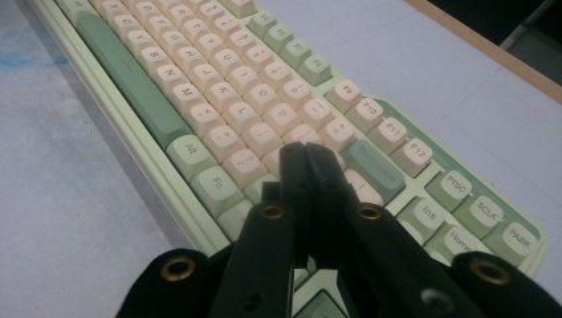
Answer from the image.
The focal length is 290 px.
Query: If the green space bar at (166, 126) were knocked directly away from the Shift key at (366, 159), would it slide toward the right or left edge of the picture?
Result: left
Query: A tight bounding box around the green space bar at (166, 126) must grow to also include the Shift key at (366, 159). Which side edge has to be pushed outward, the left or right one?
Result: right
